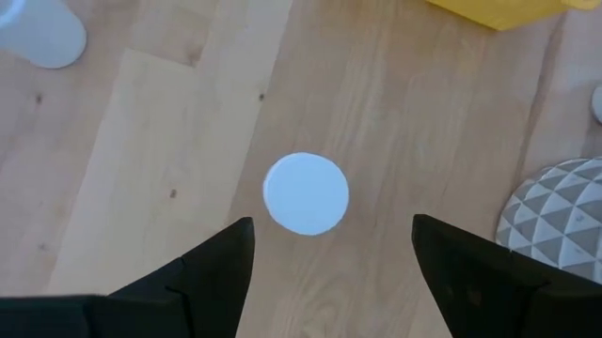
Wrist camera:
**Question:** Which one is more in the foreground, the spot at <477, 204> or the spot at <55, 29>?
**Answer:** spot at <55, 29>

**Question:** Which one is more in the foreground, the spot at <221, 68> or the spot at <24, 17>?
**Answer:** spot at <24, 17>

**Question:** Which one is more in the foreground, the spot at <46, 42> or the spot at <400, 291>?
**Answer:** spot at <46, 42>

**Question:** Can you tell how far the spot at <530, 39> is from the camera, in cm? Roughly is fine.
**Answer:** 23

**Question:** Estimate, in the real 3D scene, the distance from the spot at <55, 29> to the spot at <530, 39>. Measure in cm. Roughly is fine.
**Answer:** 32

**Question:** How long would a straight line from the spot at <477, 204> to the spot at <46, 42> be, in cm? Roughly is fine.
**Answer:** 29

